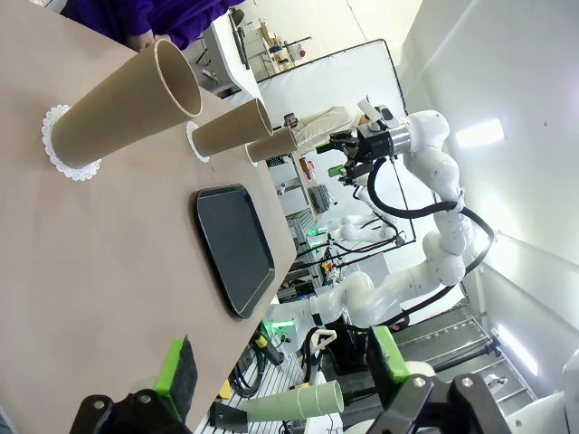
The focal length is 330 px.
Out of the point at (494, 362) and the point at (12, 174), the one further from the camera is the point at (494, 362).
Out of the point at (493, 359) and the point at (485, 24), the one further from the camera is the point at (493, 359).
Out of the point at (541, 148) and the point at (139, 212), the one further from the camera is the point at (541, 148).
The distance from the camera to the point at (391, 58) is 4.01 m.
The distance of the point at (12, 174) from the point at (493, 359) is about 3.89 m.
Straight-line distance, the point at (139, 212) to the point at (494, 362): 3.68 m.
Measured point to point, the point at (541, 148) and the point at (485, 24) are 1.15 m apart.
